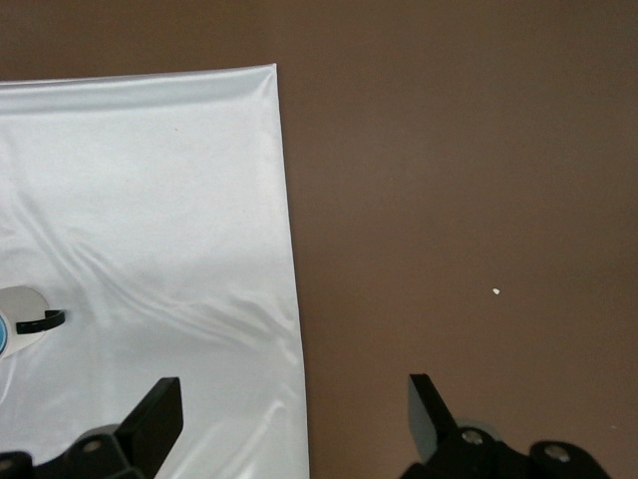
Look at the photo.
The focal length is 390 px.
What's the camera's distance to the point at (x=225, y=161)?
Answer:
548 mm.
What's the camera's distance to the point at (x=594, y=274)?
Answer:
586 mm.
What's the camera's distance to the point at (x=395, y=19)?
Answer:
542 mm.
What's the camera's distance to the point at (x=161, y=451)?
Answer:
130 mm.
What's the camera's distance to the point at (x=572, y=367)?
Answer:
599 mm.
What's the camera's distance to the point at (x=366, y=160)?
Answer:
558 mm.
